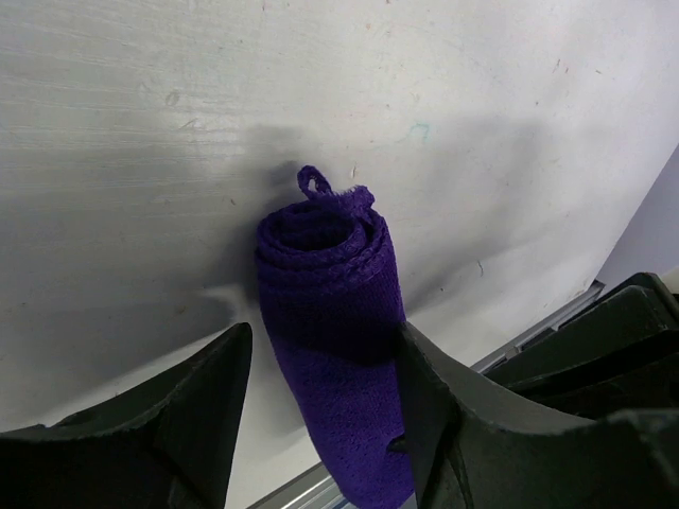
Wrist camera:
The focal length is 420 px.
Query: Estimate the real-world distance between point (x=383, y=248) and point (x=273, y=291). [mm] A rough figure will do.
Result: 35
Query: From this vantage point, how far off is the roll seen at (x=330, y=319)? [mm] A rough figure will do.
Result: 121
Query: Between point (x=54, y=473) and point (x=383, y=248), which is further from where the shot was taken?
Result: point (x=383, y=248)
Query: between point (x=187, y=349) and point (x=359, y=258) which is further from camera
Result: point (x=187, y=349)
